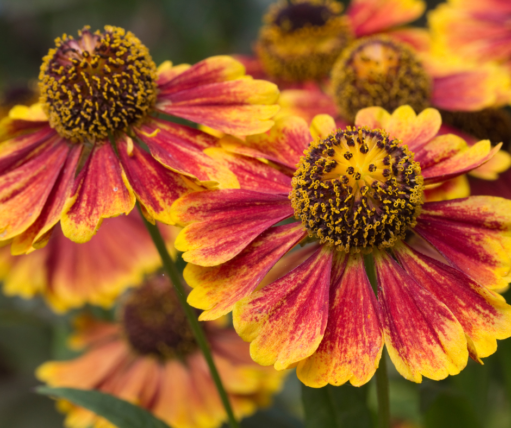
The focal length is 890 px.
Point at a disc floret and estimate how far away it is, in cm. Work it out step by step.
Position in the image: (357, 189)
Edge pixels: (292, 190), (422, 189)
Span in pixels = sqrt((422 - 292)**2 + (190 - 189)**2) = 130 px
True span ~ 1.8 cm
Depth = focal length * true span / span in pixels = 890 * 1.8 / 130 = 12.3 cm
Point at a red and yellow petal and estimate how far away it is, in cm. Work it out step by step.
Position in the image: (347, 330)
Edge pixels: (336, 384), (360, 254)
Span in pixels = sqrt((360 - 336)**2 + (384 - 254)**2) = 132 px
True span ~ 1.8 cm
Depth = focal length * true span / span in pixels = 890 * 1.8 / 132 = 12.1 cm
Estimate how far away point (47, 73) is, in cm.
14.2
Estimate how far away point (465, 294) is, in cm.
12.1
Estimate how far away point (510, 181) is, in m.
0.177
